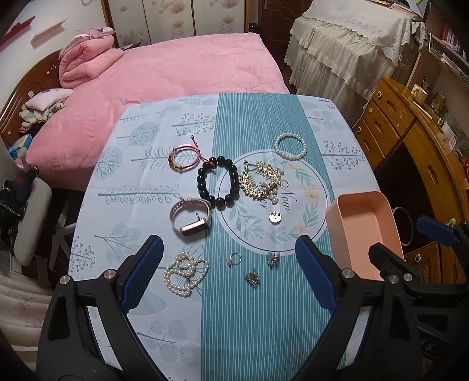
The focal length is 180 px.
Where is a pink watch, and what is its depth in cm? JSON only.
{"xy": [202, 224], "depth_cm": 25.9}
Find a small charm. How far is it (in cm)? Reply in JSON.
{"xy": [251, 277], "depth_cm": 22.9}
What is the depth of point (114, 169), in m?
0.346
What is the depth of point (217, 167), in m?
0.339
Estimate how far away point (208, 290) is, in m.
0.227
